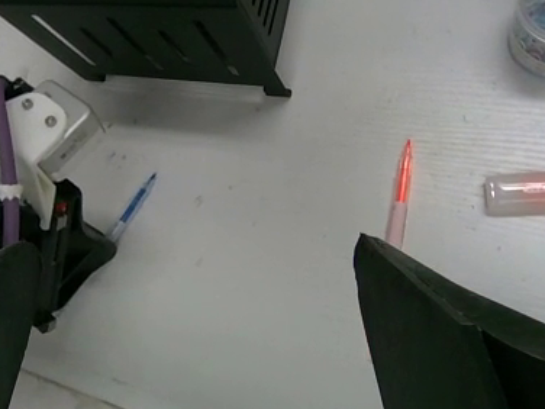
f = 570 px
> Exchanging the blue-tipped grey pen at pixel <144, 192> with the orange pen at pixel <405, 174>, does the orange pen at pixel <405, 174> travel toward the image's right or left side?
Options: right | left
left
> Held up as a printed transparency and seen from its printed side, which side of the blue-tipped grey pen at pixel <144, 192> would the orange pen at pixel <405, 174> be on, right or left?
Options: right | left
right
